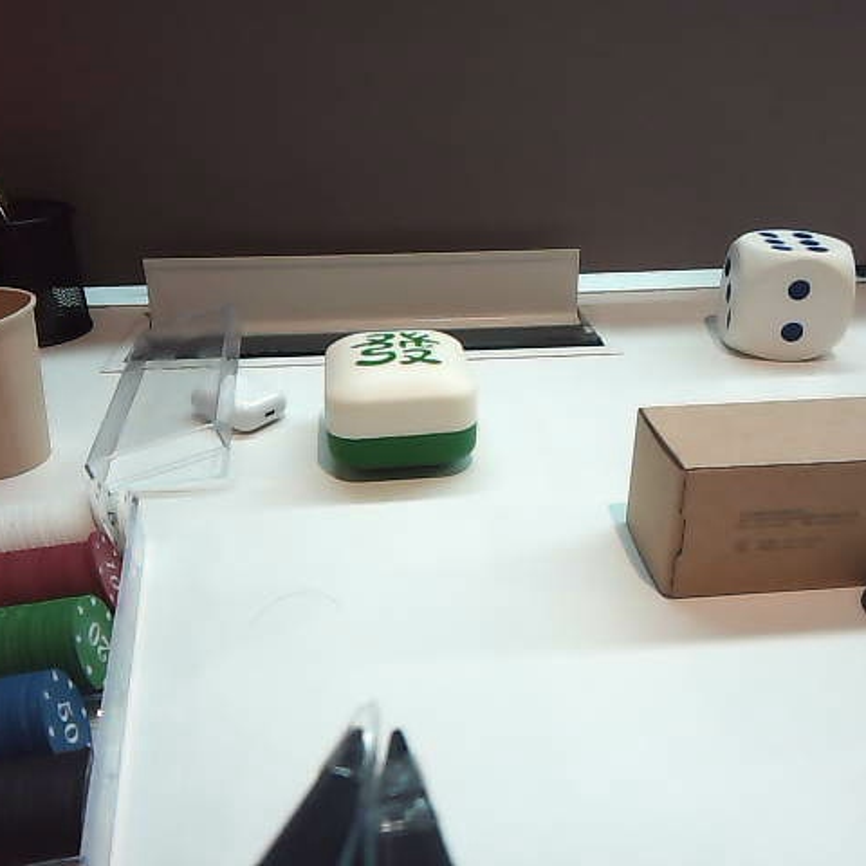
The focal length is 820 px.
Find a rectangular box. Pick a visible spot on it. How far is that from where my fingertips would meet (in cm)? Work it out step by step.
Where the fingertips would meet: pixel (371, 763), depth ≈ 9.5 cm
Rectangular box: pixel (814, 507), depth ≈ 36.1 cm
Ahead = object depth − fingertip depth = 36.1 − 9.5 = 26.6 cm
Right of the fingertips ≈ 16.9 cm
Down from the fingertips ≈ -0.6 cm
Distance = √(ahead² + right² + down²) = √(26.6² + 16.9² + (-0.6)²) = 31.5 cm
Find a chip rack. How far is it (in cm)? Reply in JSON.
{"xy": [13, 711], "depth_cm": 26.4}
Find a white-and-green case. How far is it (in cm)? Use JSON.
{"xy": [399, 399], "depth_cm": 45.0}
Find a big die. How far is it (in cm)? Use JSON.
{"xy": [789, 291], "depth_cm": 60.2}
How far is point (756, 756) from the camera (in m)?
0.297
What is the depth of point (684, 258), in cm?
76.7
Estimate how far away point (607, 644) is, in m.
0.348
